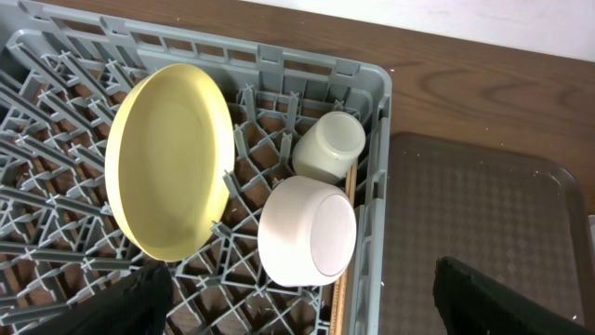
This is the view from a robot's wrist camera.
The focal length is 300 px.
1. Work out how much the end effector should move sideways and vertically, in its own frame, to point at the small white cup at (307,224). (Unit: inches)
right by 0.3 / down by 3.7
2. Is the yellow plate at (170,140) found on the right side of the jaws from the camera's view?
no
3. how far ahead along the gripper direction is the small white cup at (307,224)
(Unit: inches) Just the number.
6.0
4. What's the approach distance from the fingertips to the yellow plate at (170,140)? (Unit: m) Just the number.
0.204
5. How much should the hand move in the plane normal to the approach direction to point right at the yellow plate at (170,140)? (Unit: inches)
left by 4.9 / down by 1.3
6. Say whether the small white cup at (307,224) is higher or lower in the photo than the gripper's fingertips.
higher
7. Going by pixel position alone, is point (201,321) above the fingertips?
no
